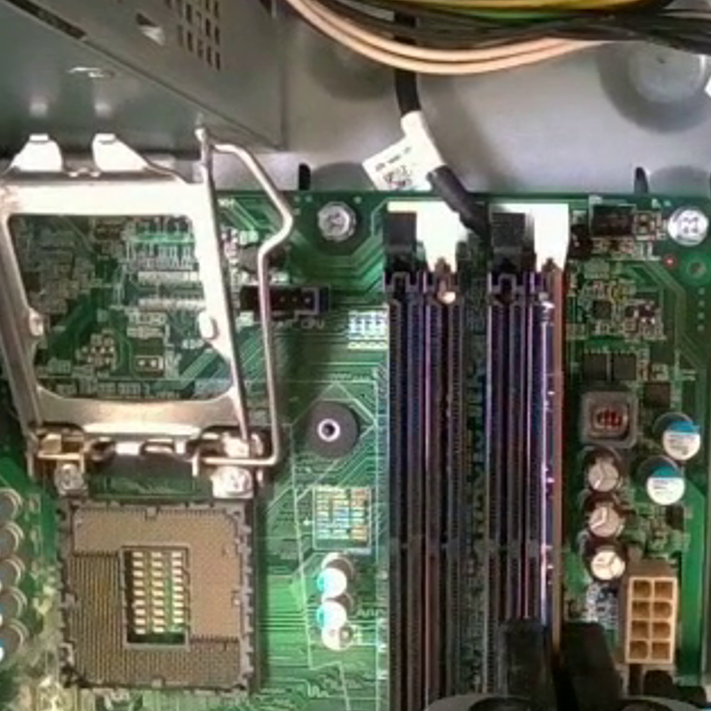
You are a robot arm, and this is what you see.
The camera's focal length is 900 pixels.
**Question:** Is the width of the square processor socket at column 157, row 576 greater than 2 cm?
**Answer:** Yes.

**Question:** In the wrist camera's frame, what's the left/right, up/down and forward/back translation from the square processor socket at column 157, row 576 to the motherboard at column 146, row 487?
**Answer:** Left: 0.2 cm, up: 1.9 cm, back: 0.2 cm.

